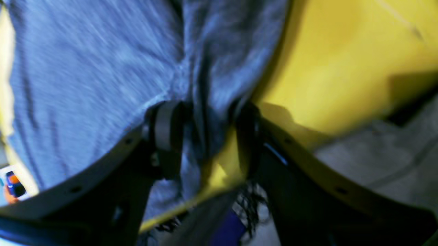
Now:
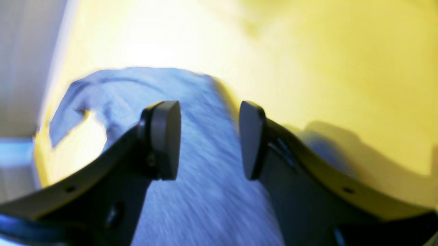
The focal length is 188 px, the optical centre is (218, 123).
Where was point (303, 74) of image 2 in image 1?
out of view
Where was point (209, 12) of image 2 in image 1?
out of view
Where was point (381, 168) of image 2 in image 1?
out of view
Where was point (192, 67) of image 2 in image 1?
out of view
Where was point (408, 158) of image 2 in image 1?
out of view
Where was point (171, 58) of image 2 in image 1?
out of view
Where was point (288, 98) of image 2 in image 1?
out of view
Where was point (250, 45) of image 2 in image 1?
out of view
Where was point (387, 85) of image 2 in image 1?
out of view
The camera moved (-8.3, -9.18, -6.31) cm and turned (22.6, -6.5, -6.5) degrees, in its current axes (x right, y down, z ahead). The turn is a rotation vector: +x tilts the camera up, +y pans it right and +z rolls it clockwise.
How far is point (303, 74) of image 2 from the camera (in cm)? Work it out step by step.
Match in image 1: out of view, so can't triangulate
Estimated depth ≈ 18.3 cm
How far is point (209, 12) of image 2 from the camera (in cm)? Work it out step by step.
Match in image 1: out of view, so can't triangulate
Estimated depth ≈ 25.3 cm
